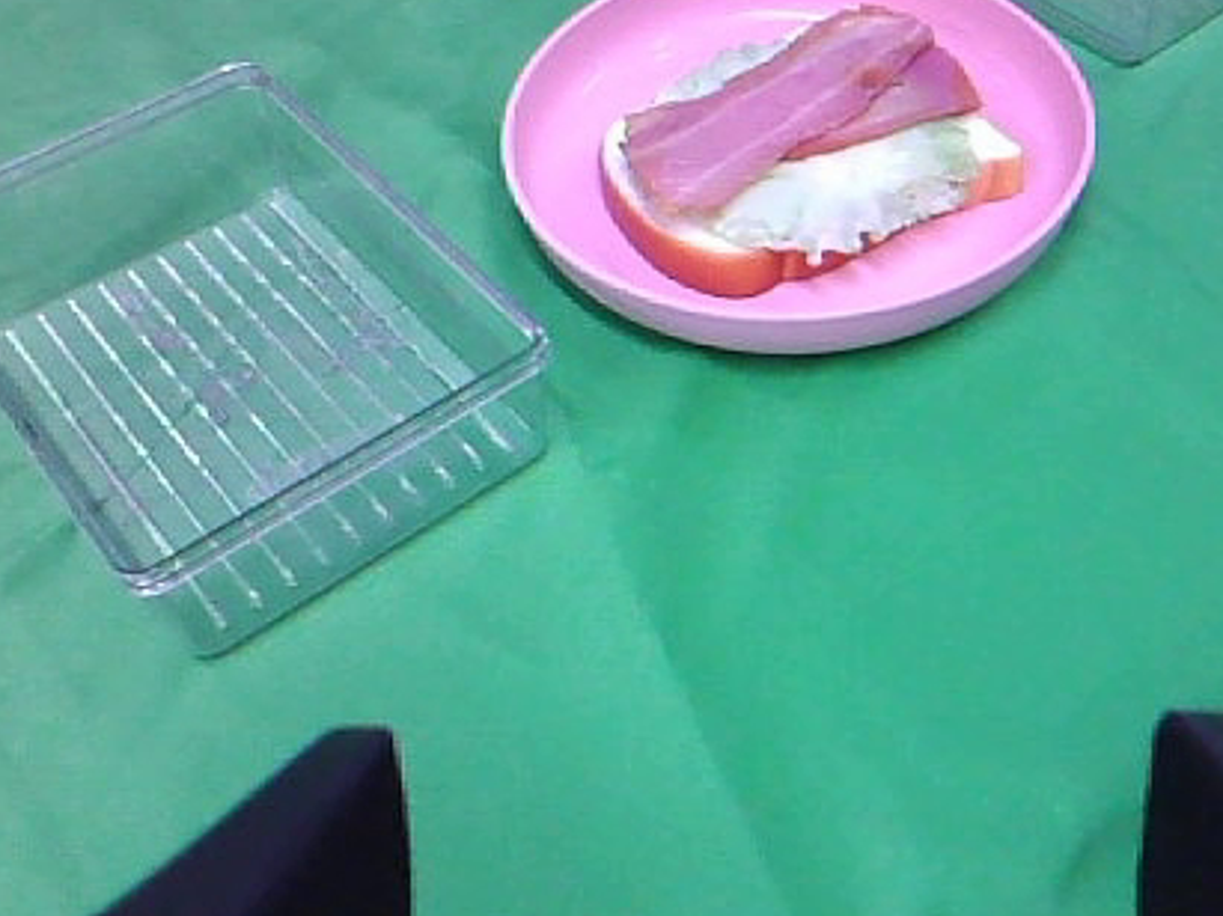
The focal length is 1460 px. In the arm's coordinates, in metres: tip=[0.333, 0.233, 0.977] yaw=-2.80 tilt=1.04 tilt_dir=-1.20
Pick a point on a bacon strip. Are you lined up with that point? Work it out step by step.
Bacon strip: at (697, 153)
Where the gripper would land if lowered vertically: below the image
Gap right in the image ~ -0.028 m
Gap up in the image ~ 0.346 m
Image right, in the arm's axes = (cos(yaw), sin(yaw)) = (cos(-2.80), sin(-2.80)) = (-0.942, -0.335)
Image up, in the arm's axes = (-sin(yaw), cos(yaw)) = (0.335, -0.942)
Move = gap right * image right + gap up * image up = -0.028 * (-0.942, -0.335) + 0.346 * (0.335, -0.942) = (0.142, -0.317) m
Goal = tip + move = (0.333, 0.233) + (0.142, -0.317) = (0.475, -0.084) m
Length of the move = sqrt(0.142**2 + (-0.317)**2) = 0.347 m
Lined up (within 0.02 m)? 0.347 >= 0.02, so no
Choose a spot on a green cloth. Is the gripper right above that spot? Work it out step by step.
Green cloth: at (778, 694)
Where the gripper would land if lowered vertically: below the image
Gap right in the image ~ -0.001 m
Gap up in the image ~ 0.148 m
Image right, in the arm's axes = (cos(yaw), sin(yaw)) = (cos(-2.80), sin(-2.80)) = (-0.942, -0.335)
Image up, in the arm's axes = (-sin(yaw), cos(yaw)) = (0.335, -0.942)
Move = gap right * image right + gap up * image up = -0.001 * (-0.942, -0.335) + 0.148 * (0.335, -0.942) = (0.051, -0.139) m
Goal = tip + move = (0.333, 0.233) + (0.051, -0.139) = (0.384, 0.094) m
Length of the move = sqrt(0.051**2 + (-0.139)**2) = 0.148 m
Lined up (within 0.02 m)? 0.148 >= 0.02, so no
